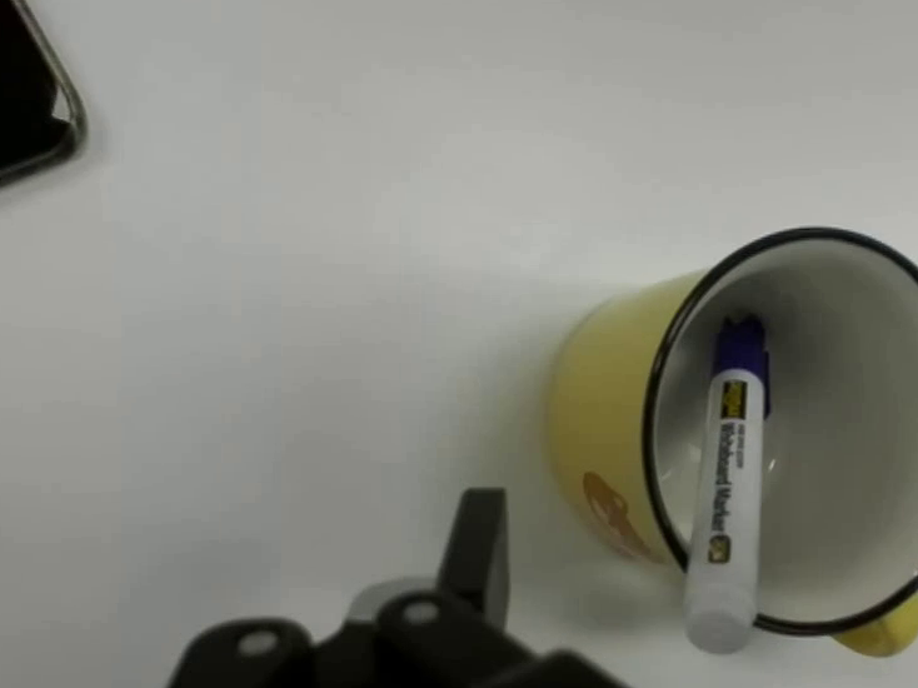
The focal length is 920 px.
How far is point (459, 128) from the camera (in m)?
0.27
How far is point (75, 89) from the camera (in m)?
0.23
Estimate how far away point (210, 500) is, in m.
0.24
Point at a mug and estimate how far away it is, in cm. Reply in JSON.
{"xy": [873, 423], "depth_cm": 25.6}
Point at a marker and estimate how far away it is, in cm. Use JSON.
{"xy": [723, 552], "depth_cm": 19.0}
